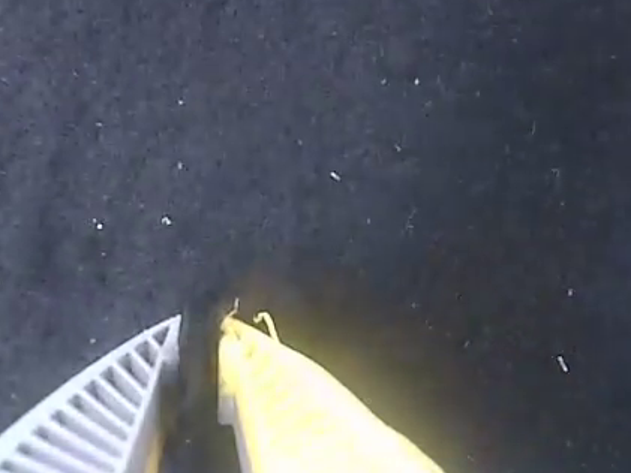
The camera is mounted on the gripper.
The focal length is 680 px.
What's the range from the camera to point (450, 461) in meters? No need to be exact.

0.14

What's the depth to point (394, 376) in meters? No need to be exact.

0.14

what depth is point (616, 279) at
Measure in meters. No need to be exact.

0.14

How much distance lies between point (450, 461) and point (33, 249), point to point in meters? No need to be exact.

0.09

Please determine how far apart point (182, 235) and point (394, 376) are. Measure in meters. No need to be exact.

0.05

